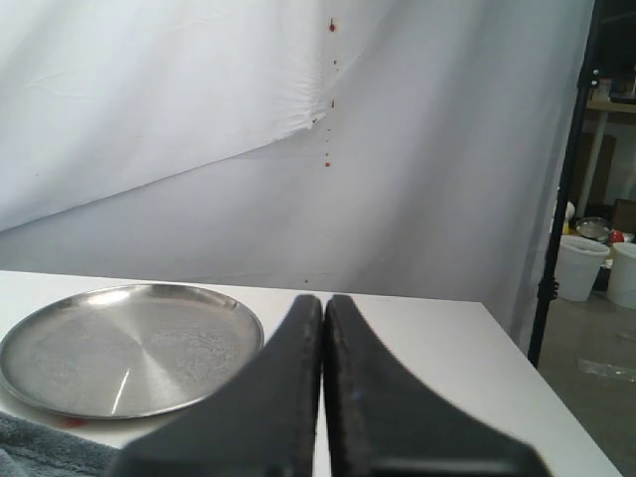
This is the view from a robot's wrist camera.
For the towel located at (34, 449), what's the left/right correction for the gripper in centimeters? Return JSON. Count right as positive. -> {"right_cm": -21}
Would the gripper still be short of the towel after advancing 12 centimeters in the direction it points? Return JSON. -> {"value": true}
